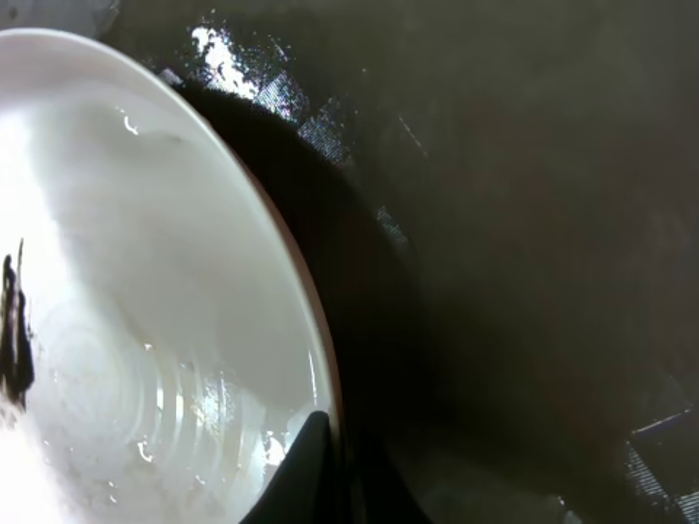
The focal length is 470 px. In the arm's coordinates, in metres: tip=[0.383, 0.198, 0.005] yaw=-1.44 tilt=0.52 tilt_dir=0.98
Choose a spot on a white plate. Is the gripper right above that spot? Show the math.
White plate: at (45, 150)
Going straight down, the gripper lands at: (361, 408)
Gap right in the image ~ -0.100 m
Gap up in the image ~ 0.062 m
Image right, in the arm's axes = (cos(yaw), sin(yaw)) = (cos(-1.44), sin(-1.44)) = (0.130, -0.991)
Image up, in the arm's axes = (-sin(yaw), cos(yaw)) = (0.991, 0.130)
Move = gap right * image right + gap up * image up = -0.100 * (0.130, -0.991) + 0.062 * (0.991, 0.130) = (0.048, 0.107) m
Target = tip + move = (0.383, 0.198) + (0.048, 0.107) = (0.431, 0.305) m
Distance to move = sqrt(0.048**2 + 0.107**2) = 0.117 m
Lined up (within 0.02 m)? 0.117 >= 0.02, so no
